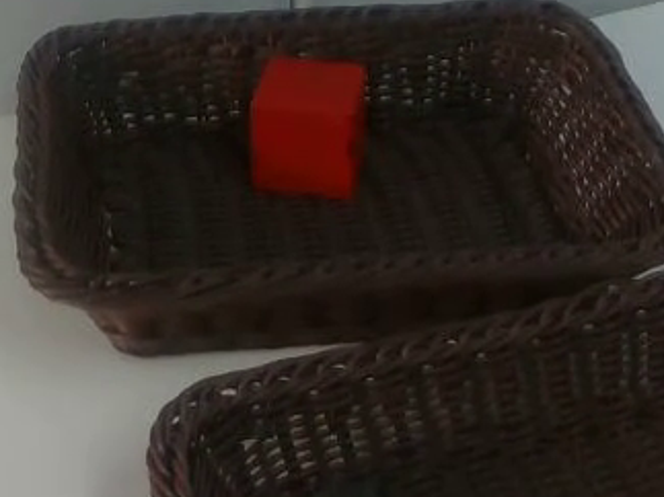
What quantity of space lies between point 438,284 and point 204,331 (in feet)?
0.340

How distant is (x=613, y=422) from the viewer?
0.537 m

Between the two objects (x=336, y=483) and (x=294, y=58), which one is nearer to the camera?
(x=336, y=483)

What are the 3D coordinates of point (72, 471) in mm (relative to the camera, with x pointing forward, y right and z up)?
(522, -108, -93)

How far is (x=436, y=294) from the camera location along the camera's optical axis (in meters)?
0.529

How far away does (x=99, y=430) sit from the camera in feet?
1.762

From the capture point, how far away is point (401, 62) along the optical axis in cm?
65.3

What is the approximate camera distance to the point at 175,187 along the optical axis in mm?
621

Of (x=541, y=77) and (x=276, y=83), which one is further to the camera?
(x=541, y=77)

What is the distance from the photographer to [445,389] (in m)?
0.505

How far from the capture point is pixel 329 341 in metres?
0.566

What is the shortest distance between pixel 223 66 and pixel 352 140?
0.088 metres

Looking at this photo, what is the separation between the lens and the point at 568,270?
52.7cm

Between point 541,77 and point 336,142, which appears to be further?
point 541,77

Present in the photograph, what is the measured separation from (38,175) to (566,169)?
0.850ft

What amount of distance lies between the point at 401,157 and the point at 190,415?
0.753ft

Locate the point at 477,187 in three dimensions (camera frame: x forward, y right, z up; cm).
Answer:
(63.5, 7.3, 3.0)

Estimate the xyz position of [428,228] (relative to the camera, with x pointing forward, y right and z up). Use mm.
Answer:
(611, 47, 9)

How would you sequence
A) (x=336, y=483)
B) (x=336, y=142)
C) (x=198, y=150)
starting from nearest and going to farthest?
(x=336, y=483) < (x=336, y=142) < (x=198, y=150)

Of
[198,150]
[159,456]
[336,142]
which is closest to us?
[159,456]

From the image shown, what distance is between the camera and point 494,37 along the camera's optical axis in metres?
0.656

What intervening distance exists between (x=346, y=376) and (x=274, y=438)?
37 millimetres

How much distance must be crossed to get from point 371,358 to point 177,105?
0.702 feet
